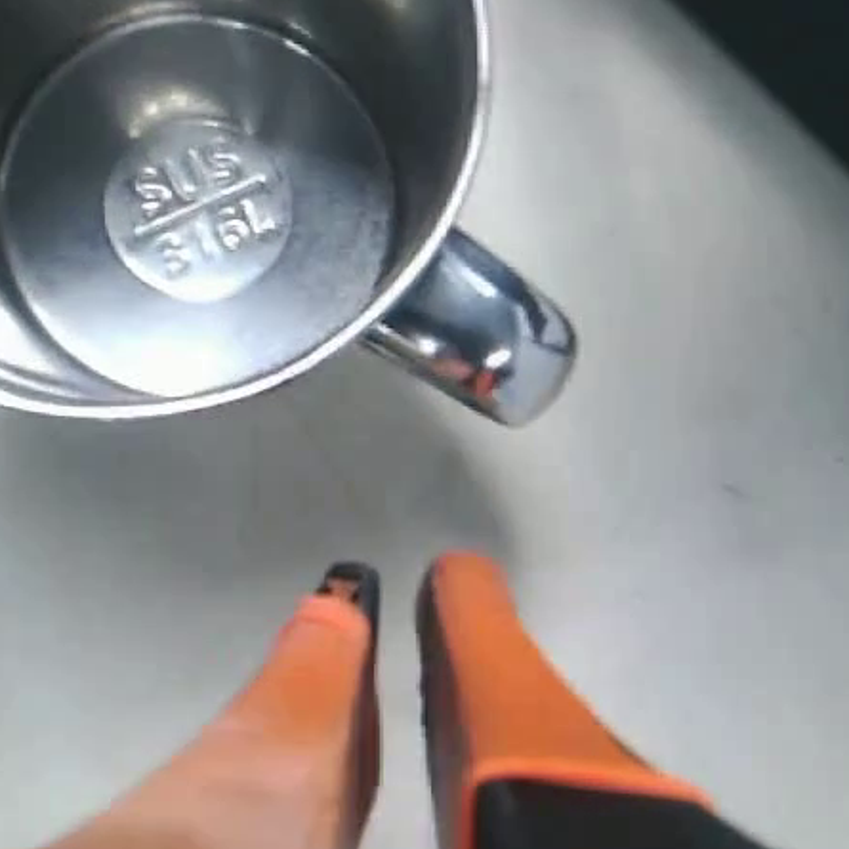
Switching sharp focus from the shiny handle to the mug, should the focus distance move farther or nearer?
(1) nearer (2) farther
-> 2
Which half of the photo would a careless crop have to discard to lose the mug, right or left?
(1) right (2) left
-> 2
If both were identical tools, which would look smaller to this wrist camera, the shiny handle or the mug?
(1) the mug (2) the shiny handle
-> 1
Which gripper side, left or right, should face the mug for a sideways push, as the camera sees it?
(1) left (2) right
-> 1
